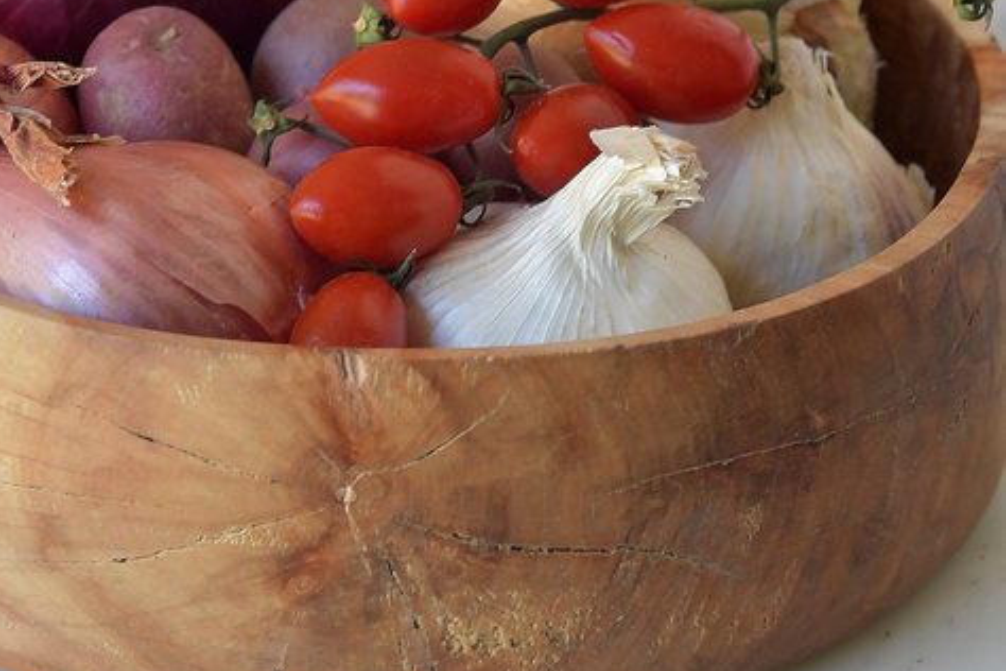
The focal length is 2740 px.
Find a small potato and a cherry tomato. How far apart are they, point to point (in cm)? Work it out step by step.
Small potato: pixel (166, 81), depth: about 47.8 cm
Cherry tomato: pixel (673, 60), depth: about 45.2 cm
Difference across the image: about 8.5 cm
Depth difference = 47.8 - 45.2 = 2.6 cm
Total distance = sqrt(difference across the image^2 + depth difference^2) = sqrt(8.5^2 + 2.6^2) = 8.9 cm
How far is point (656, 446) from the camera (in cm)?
41.3
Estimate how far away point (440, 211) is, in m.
0.44
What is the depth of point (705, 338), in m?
0.41
